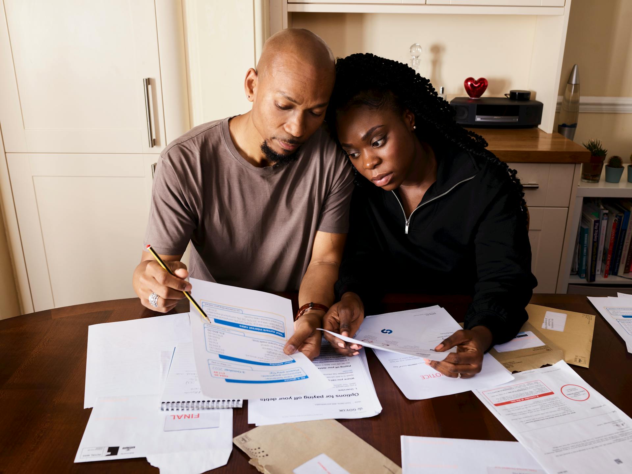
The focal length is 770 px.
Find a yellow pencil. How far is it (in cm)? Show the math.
Location: (171, 273)
Edges: (146, 245), (208, 320)
Size in pixels = sqrt((208 - 146)**2 + (320 - 245)**2) = 97 px
Physical size ~ 16.0 cm
Depth = focal length * physical size / size in pixels = 770 * 16.0 / 97 = 127.0 cm
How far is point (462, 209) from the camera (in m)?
1.551
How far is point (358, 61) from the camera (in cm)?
150.4
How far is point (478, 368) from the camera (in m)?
1.238
